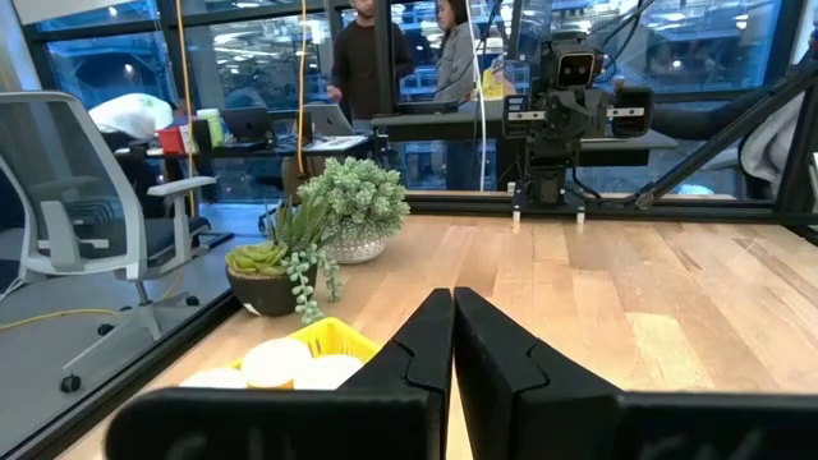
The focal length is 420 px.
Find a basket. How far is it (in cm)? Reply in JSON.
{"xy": [327, 336], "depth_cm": 33.5}
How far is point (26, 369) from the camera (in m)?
1.753
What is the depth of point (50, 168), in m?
1.460
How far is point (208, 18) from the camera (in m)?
3.340
